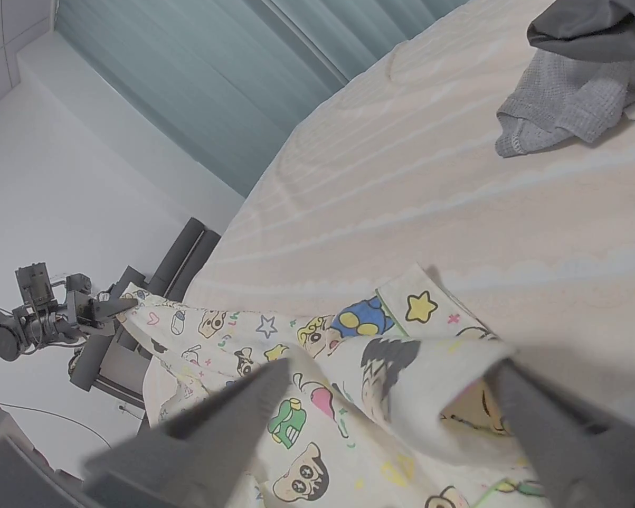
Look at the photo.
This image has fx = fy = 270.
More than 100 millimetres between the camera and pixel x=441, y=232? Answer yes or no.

yes

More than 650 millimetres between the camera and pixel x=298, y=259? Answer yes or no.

no

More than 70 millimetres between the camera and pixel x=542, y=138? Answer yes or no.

yes

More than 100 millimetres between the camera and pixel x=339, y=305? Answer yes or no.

yes

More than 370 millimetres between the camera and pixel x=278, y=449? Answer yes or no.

no

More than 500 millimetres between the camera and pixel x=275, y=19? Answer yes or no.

yes

